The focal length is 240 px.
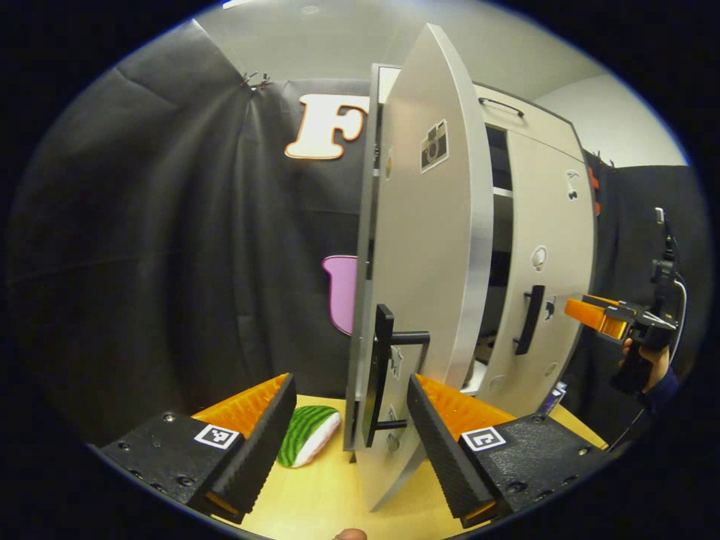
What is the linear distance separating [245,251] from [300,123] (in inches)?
21.73

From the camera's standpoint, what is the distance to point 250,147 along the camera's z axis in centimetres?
66.2

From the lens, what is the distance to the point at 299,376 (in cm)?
79.5

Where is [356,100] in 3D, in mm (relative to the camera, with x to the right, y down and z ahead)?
(-8, -716, 678)

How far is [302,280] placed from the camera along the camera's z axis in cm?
75.6

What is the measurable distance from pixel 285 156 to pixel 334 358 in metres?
0.813

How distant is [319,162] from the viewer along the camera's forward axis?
71.2 cm

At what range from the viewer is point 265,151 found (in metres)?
0.693

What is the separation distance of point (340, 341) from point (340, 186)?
1.921 feet

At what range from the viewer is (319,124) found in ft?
2.279

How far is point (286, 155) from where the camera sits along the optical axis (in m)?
0.705

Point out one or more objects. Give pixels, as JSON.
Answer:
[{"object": "white shoe cabinet", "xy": [520, 119]}, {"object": "black handle", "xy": [379, 373]}, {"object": "wooden table", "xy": [325, 496]}]

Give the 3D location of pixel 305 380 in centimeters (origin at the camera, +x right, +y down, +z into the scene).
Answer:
(-20.3, 47.2, 79.7)

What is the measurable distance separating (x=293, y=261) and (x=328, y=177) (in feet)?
1.087

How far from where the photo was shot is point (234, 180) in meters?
0.642
